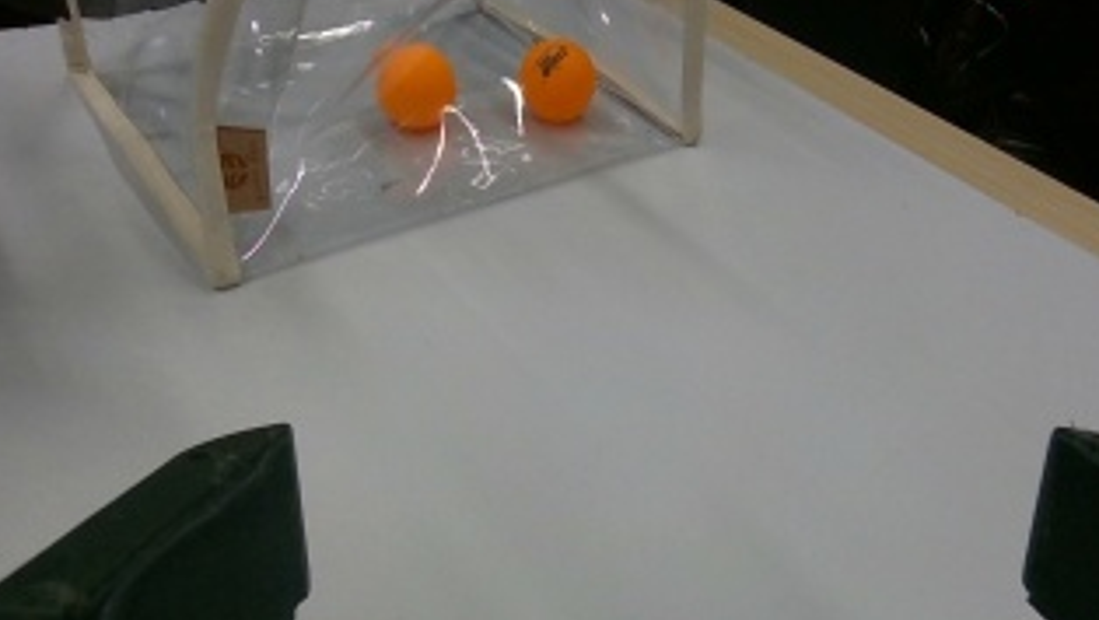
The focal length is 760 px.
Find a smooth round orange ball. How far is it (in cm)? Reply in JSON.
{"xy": [418, 78], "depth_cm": 36.9}
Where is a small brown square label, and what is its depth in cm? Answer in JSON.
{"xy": [243, 141], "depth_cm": 27.9}
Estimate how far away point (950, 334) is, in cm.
31.4
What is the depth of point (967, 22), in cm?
166.6
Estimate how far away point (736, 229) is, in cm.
35.2
